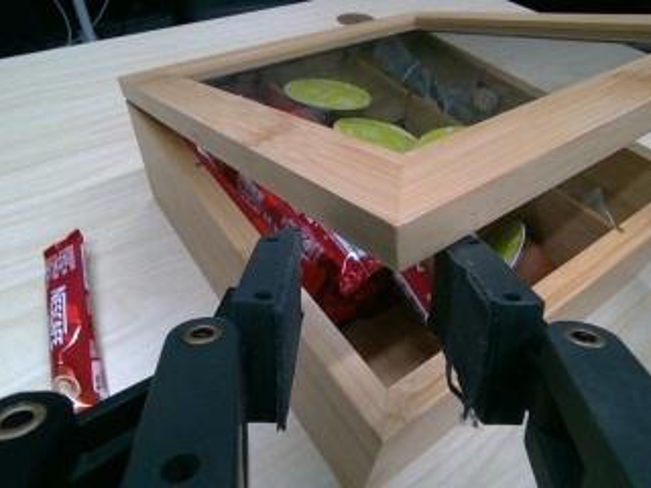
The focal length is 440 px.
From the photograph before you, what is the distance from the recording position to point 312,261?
0.186m

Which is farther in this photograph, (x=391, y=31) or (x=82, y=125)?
(x=82, y=125)

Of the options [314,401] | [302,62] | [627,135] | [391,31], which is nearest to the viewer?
[627,135]

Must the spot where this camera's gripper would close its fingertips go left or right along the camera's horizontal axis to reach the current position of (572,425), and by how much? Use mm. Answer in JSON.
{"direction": "right", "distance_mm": 22}

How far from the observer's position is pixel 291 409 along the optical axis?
0.679 feet

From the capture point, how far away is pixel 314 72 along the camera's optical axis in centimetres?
27.4

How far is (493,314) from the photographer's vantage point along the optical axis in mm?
71

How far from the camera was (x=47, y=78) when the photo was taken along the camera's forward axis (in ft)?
1.358

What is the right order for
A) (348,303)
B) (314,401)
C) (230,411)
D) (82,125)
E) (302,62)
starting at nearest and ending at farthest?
(230,411), (314,401), (348,303), (302,62), (82,125)

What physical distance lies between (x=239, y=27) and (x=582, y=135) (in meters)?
0.502

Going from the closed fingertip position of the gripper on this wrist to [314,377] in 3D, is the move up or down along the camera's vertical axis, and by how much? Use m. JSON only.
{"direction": "down", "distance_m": 0.040}

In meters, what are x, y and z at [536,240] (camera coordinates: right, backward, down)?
(0.111, -0.230, -0.002)

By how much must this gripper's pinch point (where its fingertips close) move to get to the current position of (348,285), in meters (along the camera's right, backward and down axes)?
(-0.001, -0.077, 0.010)

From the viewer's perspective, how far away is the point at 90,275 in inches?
10.09

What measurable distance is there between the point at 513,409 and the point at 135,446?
0.201 feet

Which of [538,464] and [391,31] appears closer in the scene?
[538,464]

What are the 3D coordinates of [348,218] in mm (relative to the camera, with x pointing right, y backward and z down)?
(5, -90, -5)

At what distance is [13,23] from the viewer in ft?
4.956

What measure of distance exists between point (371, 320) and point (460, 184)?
6.16 inches

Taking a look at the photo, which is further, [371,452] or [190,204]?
[190,204]

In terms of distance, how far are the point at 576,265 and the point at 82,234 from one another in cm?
27.5

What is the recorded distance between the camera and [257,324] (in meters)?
0.073

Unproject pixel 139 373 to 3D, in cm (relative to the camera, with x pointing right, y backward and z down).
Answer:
(-9.1, -21.7, 6.3)

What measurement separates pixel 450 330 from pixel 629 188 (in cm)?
22.4

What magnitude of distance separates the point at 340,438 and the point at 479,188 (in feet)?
0.371

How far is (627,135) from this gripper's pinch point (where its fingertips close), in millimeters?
85

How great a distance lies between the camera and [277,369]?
75mm
